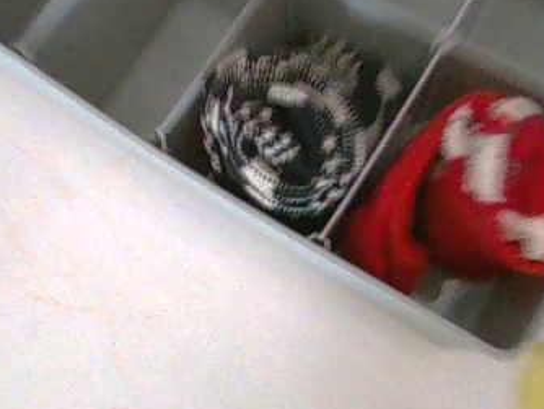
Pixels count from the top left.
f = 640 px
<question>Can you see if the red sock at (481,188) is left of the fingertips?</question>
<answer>No.</answer>
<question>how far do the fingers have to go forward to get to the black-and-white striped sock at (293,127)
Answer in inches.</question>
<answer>Around 4.3 inches.</answer>
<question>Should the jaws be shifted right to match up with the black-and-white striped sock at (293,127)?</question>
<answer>Yes.</answer>
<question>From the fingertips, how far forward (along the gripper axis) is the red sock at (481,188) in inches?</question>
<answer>Around 3.2 inches.</answer>
